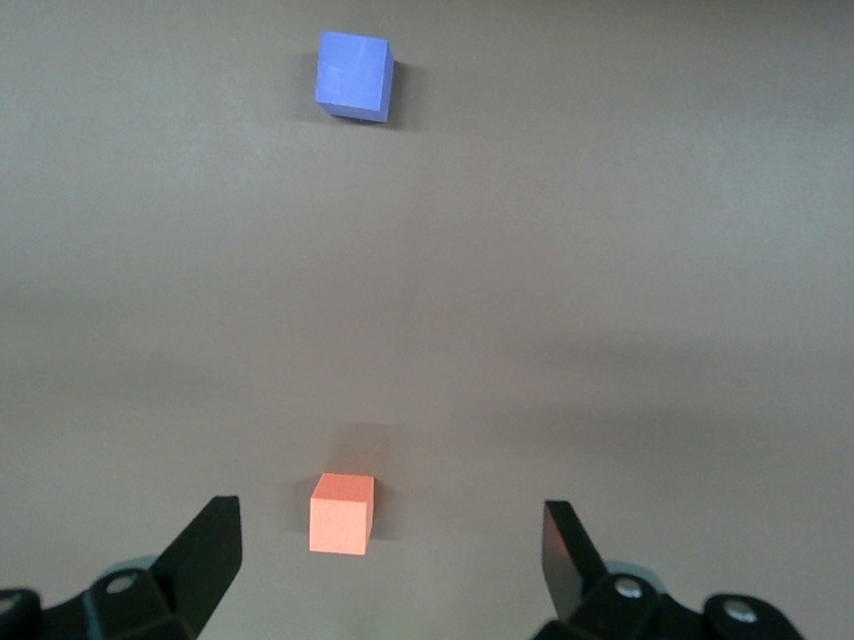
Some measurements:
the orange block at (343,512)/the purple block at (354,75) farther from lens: The orange block.
